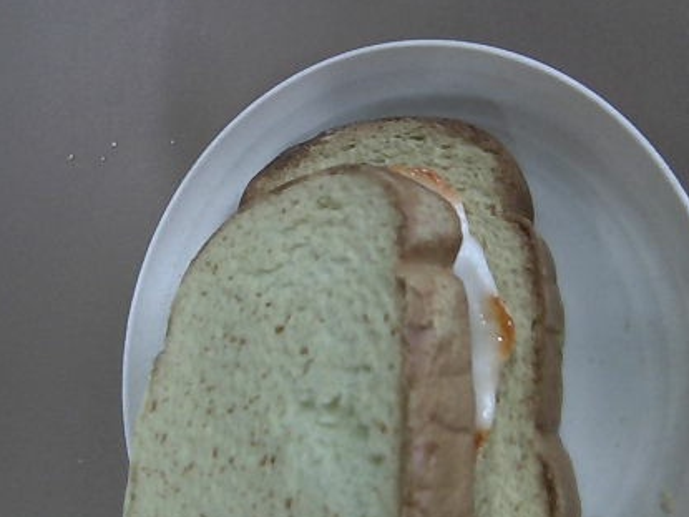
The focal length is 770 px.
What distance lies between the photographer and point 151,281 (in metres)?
0.28

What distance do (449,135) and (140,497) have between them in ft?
0.43

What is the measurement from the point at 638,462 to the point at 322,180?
0.372 feet

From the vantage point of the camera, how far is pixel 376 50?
0.778ft

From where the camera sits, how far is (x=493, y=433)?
0.20 m

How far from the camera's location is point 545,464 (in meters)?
0.20

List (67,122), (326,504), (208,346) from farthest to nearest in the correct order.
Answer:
1. (67,122)
2. (208,346)
3. (326,504)

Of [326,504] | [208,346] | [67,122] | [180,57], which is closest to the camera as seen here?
[326,504]

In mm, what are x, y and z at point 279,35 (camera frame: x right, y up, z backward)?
(-25, 87, -298)

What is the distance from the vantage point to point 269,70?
0.30 meters

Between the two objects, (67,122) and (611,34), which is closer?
(611,34)

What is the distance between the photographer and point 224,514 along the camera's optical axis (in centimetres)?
17.3

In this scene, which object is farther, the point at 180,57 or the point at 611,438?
the point at 180,57

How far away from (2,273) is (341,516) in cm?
26.9

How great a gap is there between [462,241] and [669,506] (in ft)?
0.28

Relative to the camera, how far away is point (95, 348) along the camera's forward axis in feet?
1.07

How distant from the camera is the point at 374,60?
239 millimetres

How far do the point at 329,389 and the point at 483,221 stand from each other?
0.08 meters

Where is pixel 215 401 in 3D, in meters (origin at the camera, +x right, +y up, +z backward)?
(-0.031, -0.034, -0.184)

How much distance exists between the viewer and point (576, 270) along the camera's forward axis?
0.726ft

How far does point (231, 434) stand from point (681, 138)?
0.15 m

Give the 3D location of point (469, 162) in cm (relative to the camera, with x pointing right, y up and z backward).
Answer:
(3.7, 2.9, -22.7)

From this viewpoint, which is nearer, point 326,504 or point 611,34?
point 326,504
